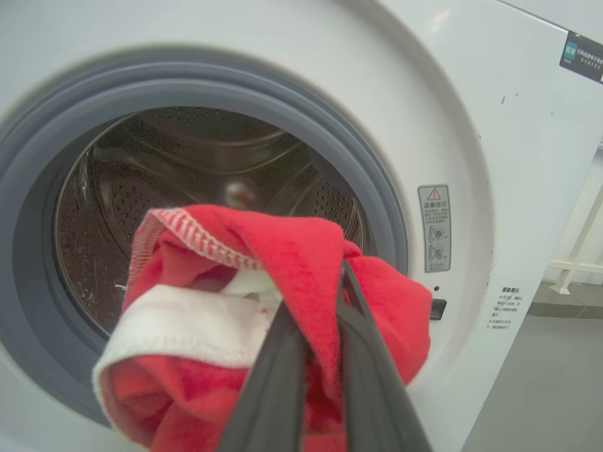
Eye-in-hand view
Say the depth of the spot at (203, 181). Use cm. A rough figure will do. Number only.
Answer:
53
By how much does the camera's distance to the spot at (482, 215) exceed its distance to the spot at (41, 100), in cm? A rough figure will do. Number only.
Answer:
6
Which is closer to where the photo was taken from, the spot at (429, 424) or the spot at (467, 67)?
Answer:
spot at (467, 67)
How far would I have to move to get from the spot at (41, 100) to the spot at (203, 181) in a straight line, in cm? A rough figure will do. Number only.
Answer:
35
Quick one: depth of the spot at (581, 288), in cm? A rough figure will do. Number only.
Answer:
143
